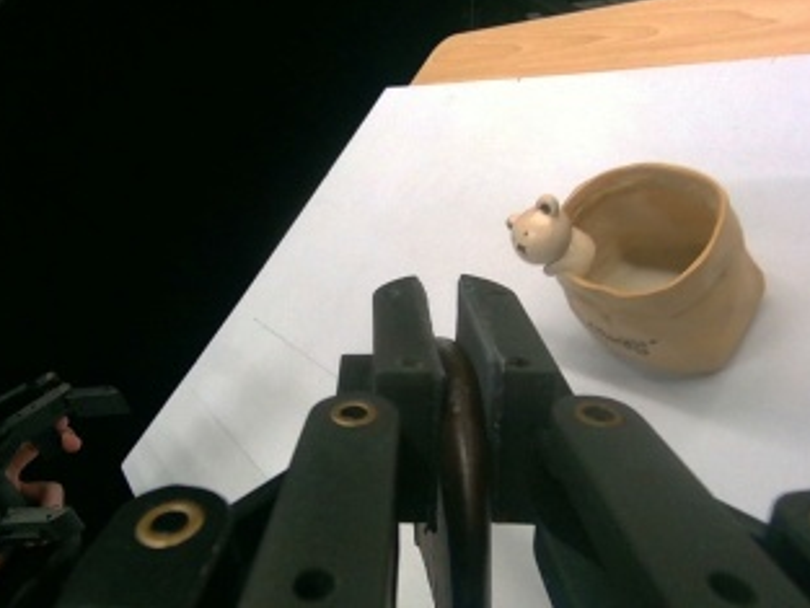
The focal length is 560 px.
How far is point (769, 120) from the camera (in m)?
0.308
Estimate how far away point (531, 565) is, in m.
0.268
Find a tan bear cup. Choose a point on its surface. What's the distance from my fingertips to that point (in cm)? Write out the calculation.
Where the fingertips would meet: at (431, 329), depth ≈ 11.2 cm
Tan bear cup: at (640, 244), depth ≈ 29.2 cm
Ahead = object depth − fingertip depth = 29.2 − 11.2 = 18.0 cm
Right of the fingertips ≈ 12.3 cm
Down from the fingertips ≈ -3.4 cm
Total distance = √(ahead² + right² + down²) = √(18.0² + 12.3² + (-3.4)²) = 22.1 cm
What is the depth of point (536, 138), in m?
0.426
